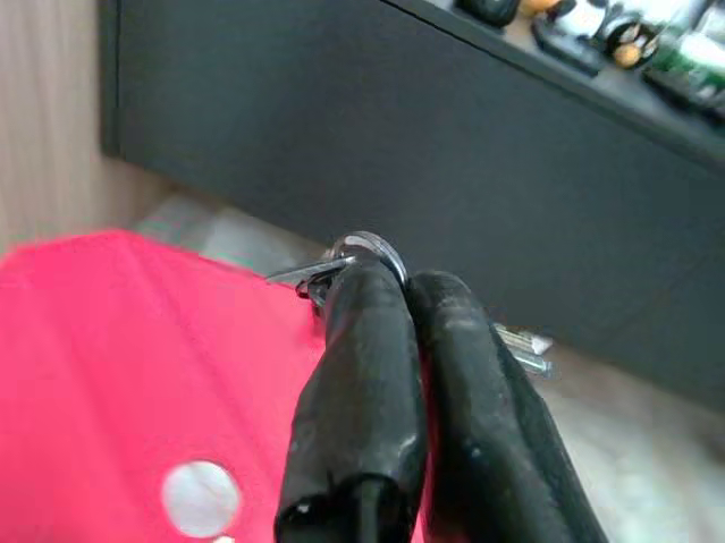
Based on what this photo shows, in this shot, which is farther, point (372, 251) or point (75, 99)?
point (75, 99)

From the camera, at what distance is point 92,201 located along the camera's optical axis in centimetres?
69.4

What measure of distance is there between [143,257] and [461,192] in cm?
42.5

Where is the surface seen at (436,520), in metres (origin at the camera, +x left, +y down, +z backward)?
(-0.010, 0.033, -0.061)

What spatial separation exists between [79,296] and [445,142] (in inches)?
16.96

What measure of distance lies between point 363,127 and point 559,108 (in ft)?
0.72

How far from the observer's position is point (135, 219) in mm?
854

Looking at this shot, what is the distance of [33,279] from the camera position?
216 millimetres

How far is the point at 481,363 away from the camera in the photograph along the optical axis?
0.206 feet

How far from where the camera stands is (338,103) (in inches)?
20.78

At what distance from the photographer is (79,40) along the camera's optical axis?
51.7cm

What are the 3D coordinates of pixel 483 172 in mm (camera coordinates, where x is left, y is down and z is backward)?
(-149, -121, -560)

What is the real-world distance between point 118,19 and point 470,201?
0.46 meters

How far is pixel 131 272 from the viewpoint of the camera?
23.8cm

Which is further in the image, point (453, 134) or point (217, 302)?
point (453, 134)

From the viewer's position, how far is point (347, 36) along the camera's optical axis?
0.48 metres

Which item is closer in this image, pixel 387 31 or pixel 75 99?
pixel 387 31

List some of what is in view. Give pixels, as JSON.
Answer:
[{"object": "metal key ring", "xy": [368, 248]}]
